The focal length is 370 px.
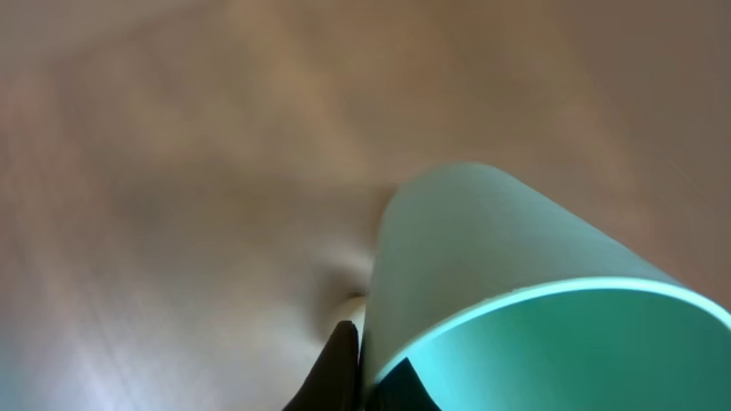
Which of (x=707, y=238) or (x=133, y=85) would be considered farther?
(x=707, y=238)

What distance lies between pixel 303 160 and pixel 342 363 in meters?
0.41

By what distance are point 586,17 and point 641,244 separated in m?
0.37

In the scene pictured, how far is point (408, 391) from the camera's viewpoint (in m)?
0.06

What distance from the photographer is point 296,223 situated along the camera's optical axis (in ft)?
1.47

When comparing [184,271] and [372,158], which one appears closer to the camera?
[184,271]

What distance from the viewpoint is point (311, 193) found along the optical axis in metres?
0.46

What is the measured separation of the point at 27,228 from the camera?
1.274 feet

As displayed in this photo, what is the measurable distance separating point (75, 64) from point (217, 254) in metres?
0.27

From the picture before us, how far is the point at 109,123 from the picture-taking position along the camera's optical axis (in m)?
0.42

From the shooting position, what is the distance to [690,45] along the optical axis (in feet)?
2.09

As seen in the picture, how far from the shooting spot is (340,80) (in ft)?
1.60

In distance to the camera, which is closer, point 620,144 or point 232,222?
point 232,222

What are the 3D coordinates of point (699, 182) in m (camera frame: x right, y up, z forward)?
(0.539, 0.040, 0.595)

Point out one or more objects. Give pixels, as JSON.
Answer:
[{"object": "small pale-teal plastic cup", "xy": [501, 263]}]

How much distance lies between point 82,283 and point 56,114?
19.1 centimetres

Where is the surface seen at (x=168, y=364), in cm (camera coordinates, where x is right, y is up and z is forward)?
(-21.4, -17.0, 39.7)

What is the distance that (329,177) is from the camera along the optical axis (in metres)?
0.47
